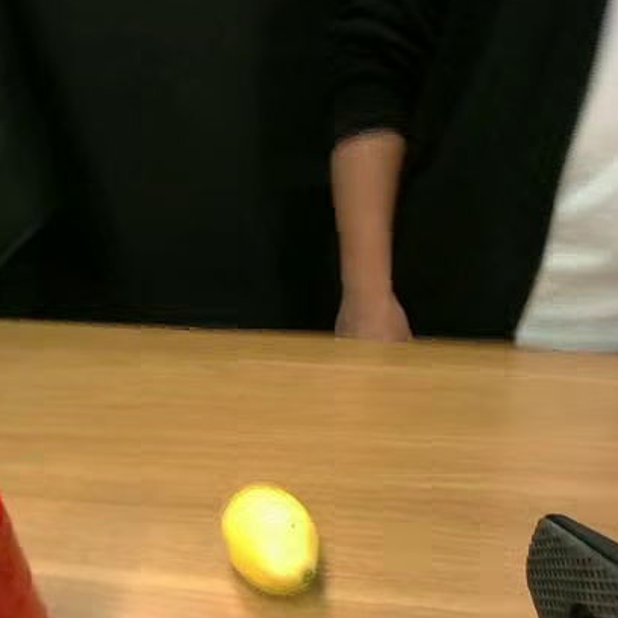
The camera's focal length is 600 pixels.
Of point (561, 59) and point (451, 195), point (561, 59) is higher.
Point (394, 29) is 11.9 in above the table.
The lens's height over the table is 10.4 in.
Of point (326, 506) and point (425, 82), point (326, 506) is lower.
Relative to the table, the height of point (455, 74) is 10.3 in.
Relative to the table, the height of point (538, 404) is 0.0 in.
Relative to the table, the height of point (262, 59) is 10.8 in.
